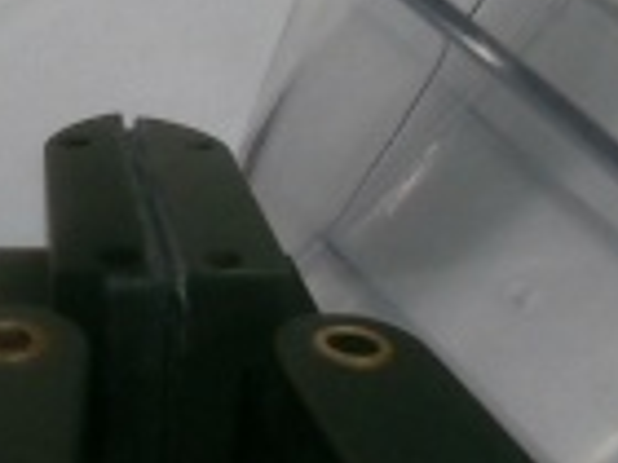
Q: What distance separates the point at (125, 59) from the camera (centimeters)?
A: Approx. 18.1 centimeters.
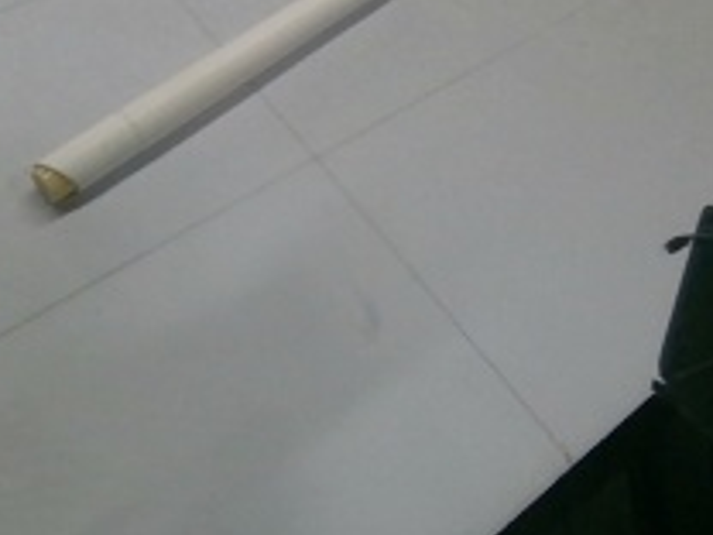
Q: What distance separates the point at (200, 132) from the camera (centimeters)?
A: Approx. 21.2 centimeters.
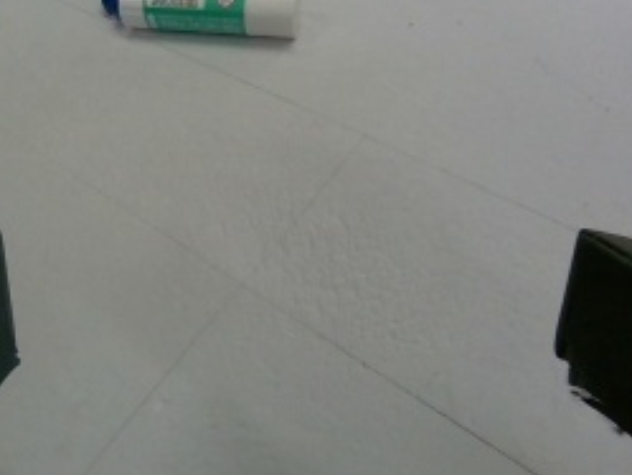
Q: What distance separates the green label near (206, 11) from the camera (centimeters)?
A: Approx. 27.8 centimeters.
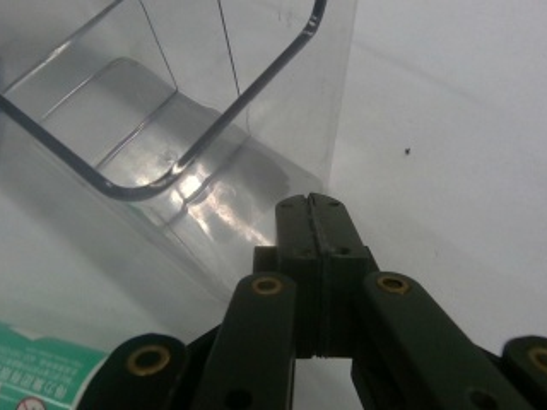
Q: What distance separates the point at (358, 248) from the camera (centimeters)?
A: Approx. 8.1 centimeters.
